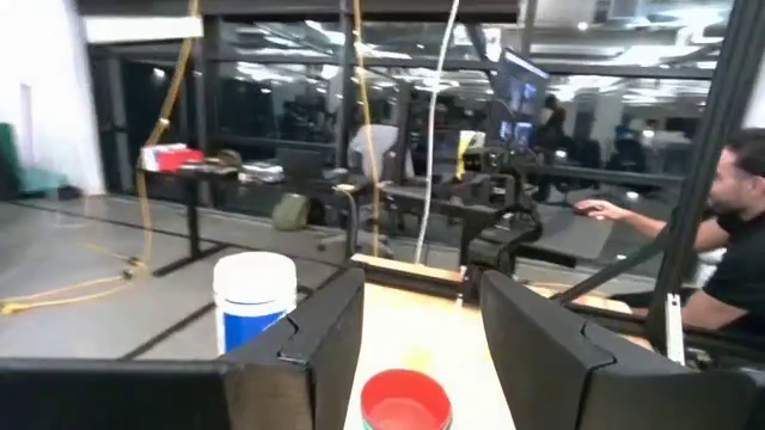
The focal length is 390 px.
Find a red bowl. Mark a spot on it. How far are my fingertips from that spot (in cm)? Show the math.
Where the fingertips would meet: pixel (421, 286), depth ≈ 11.0 cm
Red bowl: pixel (404, 400), depth ≈ 56.9 cm
Forward = object depth − fingertip depth = 56.9 − 11.0 = 45.9 cm
Right of the fingertips ≈ 1.8 cm
Down from the fingertips ≈ 24.9 cm
Straight-line distance = √(forward² + right² + down²) = √(45.9² + 1.8² + 24.9²) = 52.2 cm
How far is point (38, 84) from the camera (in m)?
4.056
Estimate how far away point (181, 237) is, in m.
3.516
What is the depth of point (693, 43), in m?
2.977
